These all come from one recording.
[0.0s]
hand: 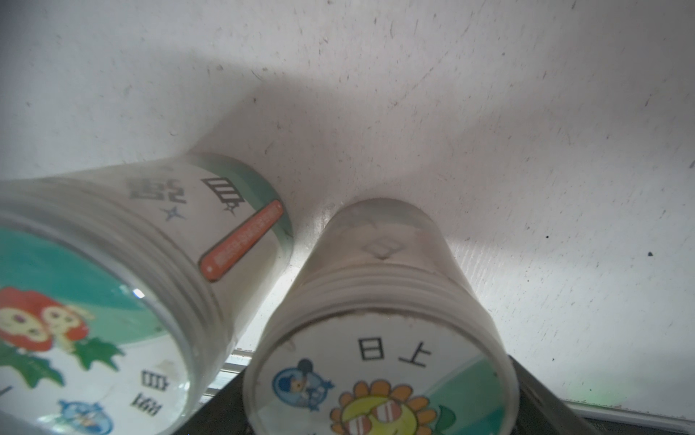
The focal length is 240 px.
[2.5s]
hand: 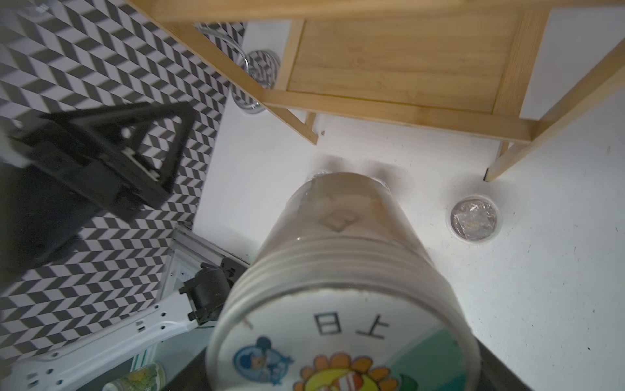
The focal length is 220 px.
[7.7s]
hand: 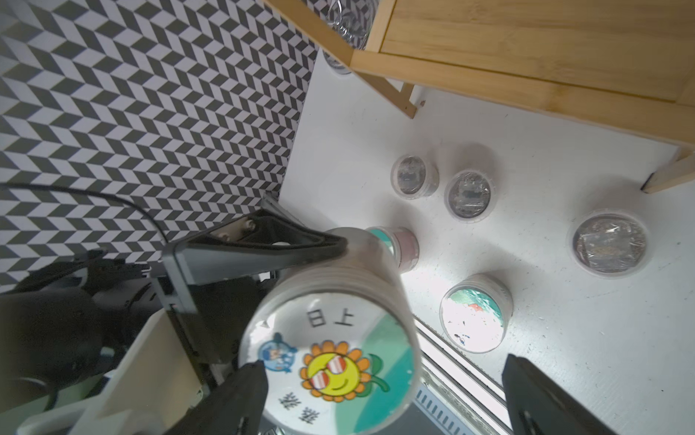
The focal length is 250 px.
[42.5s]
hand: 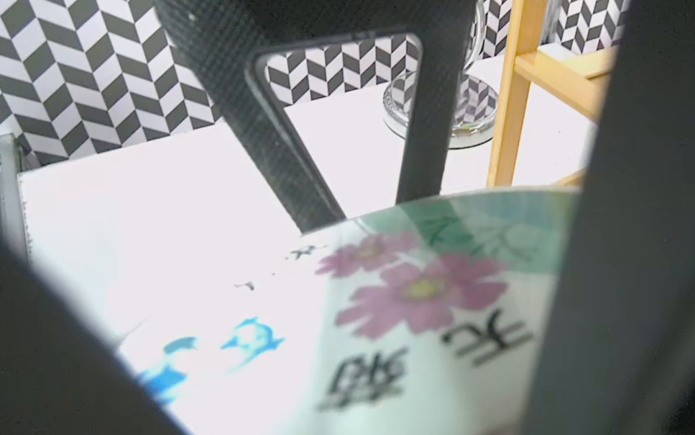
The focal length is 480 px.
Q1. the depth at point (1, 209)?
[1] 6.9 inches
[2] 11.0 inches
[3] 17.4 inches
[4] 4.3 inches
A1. 3

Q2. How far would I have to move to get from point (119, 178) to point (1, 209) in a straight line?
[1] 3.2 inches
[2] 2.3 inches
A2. 1

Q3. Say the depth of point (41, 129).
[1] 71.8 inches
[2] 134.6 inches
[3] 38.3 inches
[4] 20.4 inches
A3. 4

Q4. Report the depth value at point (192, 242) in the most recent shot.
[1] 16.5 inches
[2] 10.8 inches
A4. 1

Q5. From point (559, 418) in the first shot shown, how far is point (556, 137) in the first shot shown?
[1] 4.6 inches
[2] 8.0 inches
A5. 1

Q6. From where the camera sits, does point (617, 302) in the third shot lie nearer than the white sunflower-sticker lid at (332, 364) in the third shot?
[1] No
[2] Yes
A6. 1

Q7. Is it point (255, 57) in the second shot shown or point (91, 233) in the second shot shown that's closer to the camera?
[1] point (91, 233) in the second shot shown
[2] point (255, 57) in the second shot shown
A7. 1

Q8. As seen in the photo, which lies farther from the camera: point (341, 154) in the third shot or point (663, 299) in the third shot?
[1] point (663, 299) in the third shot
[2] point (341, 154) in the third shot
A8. 2

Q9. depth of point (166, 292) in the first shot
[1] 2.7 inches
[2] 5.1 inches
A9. 1

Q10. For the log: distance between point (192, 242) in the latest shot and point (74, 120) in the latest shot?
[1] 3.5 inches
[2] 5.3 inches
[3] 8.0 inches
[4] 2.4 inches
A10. 3

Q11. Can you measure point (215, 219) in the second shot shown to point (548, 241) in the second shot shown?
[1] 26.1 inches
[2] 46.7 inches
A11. 1

